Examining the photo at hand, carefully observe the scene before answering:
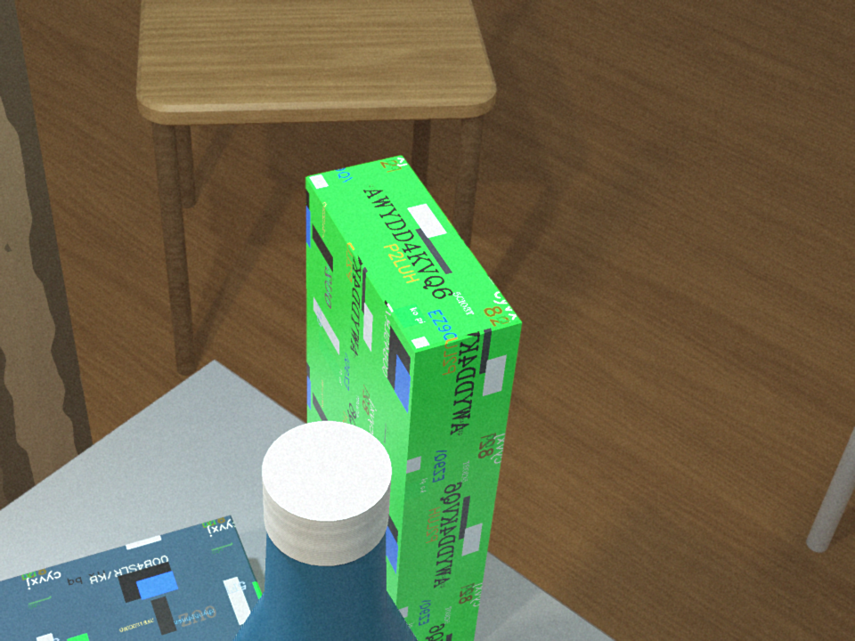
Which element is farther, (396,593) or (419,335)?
(396,593)

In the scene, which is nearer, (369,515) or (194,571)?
(369,515)

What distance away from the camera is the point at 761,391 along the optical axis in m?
1.906

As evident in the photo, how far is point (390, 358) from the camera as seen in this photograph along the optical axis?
0.420 metres

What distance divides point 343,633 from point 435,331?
0.111m

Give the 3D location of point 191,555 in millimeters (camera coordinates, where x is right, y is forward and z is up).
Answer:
(-95, 526, -94)

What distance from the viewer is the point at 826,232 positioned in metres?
2.185

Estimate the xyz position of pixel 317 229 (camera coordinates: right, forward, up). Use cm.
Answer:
(-3.9, 45.9, 3.2)

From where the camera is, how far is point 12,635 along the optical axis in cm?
49.4

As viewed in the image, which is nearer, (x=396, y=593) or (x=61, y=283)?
(x=396, y=593)

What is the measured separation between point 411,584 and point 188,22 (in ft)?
4.344

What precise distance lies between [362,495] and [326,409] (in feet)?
0.701

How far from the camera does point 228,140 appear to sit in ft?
7.457

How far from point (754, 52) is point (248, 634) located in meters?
2.428

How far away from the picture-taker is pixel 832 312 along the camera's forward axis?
80.37 inches

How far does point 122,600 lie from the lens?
20.01 inches

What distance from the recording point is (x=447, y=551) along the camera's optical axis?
47.9 cm

